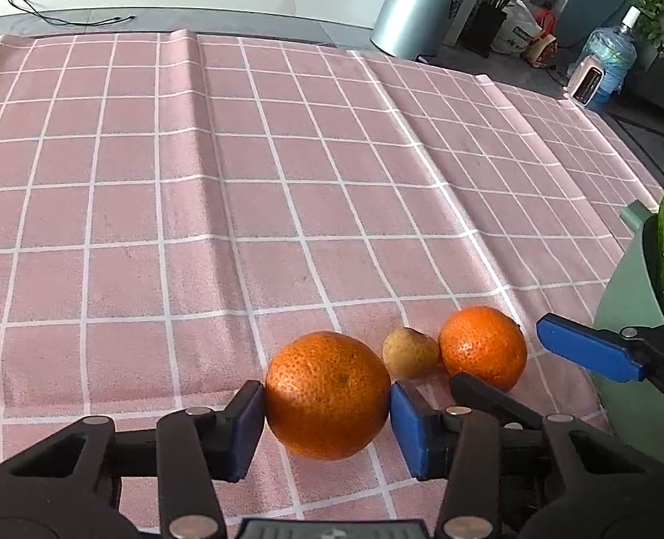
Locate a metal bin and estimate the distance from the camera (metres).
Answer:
(422, 0), 1.330 metres

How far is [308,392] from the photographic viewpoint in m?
0.138

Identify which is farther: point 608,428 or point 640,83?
point 640,83

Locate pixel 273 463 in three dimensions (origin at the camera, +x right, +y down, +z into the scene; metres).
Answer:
(-0.023, 0.078, 0.176)

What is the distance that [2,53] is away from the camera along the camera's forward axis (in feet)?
0.957

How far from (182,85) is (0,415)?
25.8cm

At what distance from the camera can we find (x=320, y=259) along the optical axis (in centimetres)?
25.2

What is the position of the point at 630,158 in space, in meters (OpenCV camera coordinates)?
(0.419, -0.159, 0.547)

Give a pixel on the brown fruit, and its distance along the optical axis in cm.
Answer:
(411, 353), 20.8 cm

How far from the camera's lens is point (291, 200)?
275 mm

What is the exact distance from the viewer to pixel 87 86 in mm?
292

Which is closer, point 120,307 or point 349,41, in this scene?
point 120,307

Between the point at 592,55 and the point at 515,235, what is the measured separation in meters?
2.178

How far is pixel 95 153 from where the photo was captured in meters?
0.253

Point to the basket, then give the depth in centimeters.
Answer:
(626, 301), 21.9 centimeters

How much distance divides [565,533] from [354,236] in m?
0.227

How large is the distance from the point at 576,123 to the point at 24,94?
2.008ft

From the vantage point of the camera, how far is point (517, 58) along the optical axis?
2.024 m

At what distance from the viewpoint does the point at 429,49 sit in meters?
1.487
